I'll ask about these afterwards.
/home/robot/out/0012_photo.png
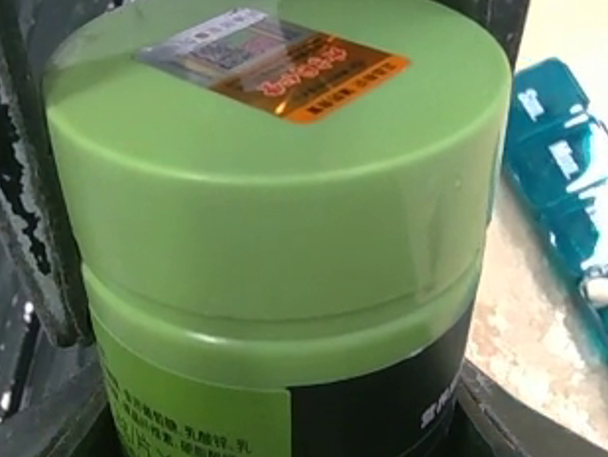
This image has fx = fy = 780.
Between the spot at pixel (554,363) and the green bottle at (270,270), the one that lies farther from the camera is the spot at pixel (554,363).
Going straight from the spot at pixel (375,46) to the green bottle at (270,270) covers 2.9 cm.
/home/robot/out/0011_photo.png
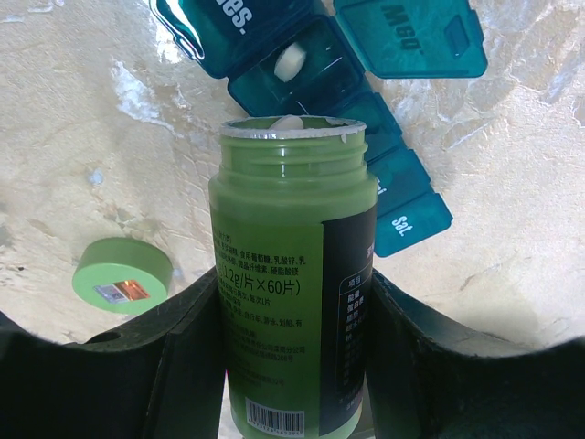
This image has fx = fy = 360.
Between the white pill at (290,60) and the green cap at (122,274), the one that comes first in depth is the white pill.
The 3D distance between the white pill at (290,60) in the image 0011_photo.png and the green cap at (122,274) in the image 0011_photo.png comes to 14.0 cm.
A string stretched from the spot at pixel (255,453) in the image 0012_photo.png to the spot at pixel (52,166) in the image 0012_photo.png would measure 3.8 cm.
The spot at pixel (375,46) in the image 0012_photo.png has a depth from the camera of 8.4 cm.
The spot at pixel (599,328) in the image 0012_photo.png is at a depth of 28.3 cm.
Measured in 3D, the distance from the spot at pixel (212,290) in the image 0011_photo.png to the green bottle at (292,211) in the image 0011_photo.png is 4.1 cm.
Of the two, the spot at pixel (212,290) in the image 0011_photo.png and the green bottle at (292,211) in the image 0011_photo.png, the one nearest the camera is the green bottle at (292,211) in the image 0011_photo.png.
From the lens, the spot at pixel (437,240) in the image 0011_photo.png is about 21.1 cm away.
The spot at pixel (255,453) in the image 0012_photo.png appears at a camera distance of 8.6 cm.
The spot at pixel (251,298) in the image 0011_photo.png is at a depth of 9.5 cm.
